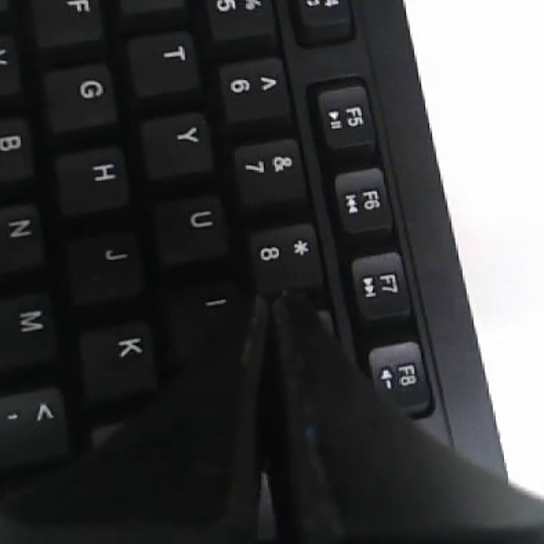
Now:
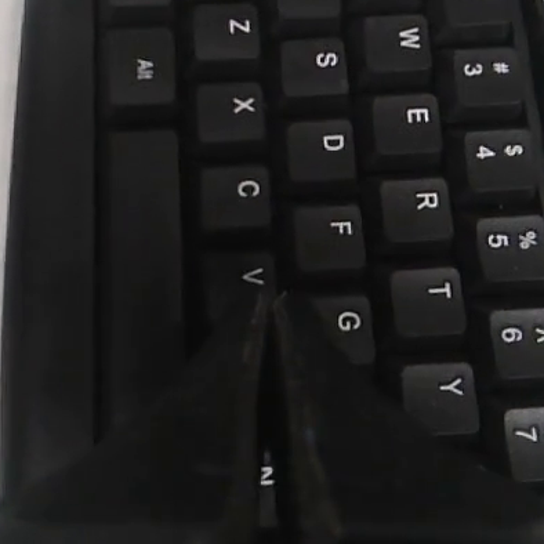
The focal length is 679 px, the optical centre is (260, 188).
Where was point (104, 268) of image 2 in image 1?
out of view
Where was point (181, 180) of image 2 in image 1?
out of view
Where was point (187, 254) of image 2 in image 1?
out of view
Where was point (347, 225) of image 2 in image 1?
[84, 2]
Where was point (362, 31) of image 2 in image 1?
out of view
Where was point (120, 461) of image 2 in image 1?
on the gripper
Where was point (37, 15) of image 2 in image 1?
out of view
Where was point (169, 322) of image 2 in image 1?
out of view
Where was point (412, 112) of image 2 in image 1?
out of view
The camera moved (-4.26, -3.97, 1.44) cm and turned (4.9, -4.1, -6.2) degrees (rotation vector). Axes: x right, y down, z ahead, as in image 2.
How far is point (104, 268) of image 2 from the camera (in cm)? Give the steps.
Same point in image 1: out of view, so can't triangulate
Depth by eye ≈ 14.5 cm
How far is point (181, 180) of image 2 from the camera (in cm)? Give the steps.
Same point in image 1: out of view, so can't triangulate
Depth by eye ≈ 14.9 cm
